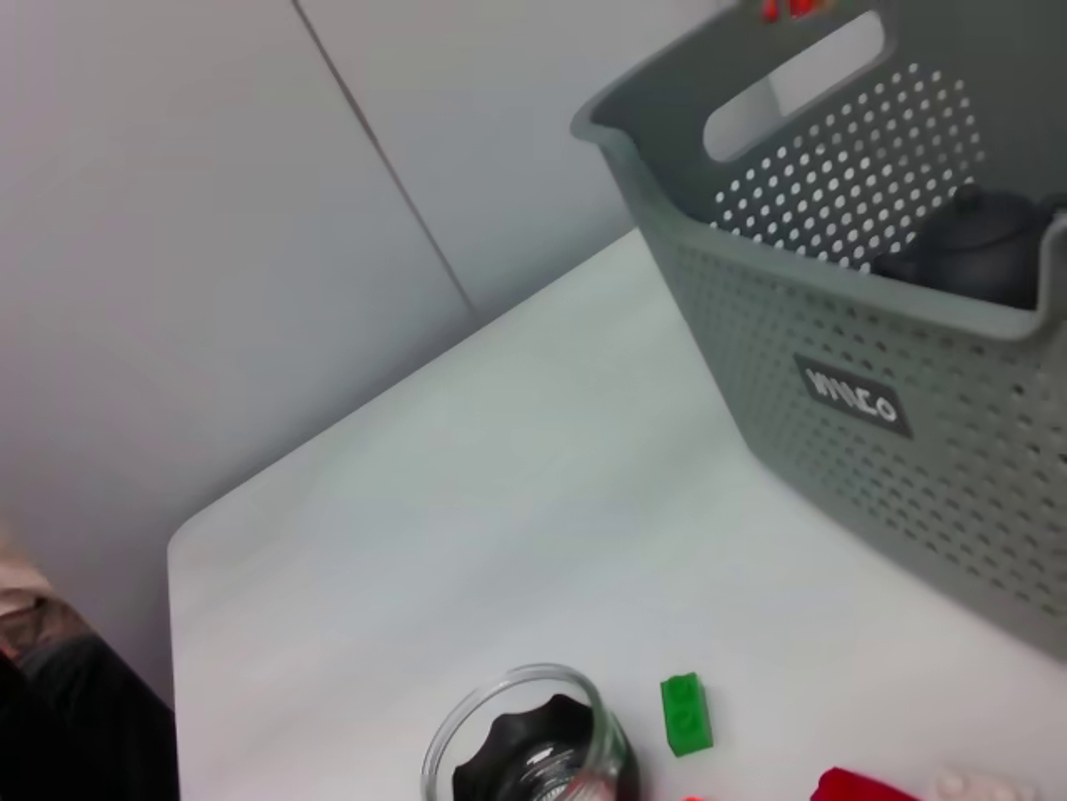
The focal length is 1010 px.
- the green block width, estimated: 17 millimeters.
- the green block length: 32 millimeters.
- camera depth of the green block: 396 millimeters.
